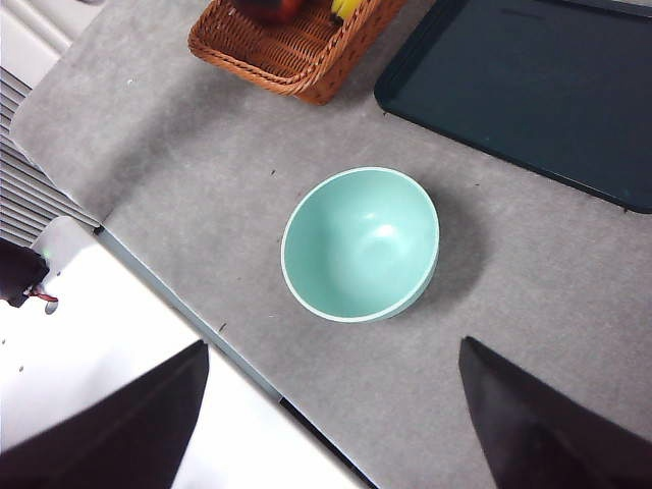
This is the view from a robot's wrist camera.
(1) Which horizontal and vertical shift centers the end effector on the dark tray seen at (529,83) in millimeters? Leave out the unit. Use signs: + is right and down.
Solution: [161, -58]
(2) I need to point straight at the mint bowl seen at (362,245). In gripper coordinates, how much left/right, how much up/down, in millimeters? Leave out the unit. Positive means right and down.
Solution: [23, 65]
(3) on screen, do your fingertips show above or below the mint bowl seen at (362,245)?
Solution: below
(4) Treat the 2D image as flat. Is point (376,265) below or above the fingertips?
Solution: above
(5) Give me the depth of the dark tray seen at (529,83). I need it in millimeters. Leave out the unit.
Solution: 382
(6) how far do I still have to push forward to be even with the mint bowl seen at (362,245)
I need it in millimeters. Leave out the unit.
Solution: 245
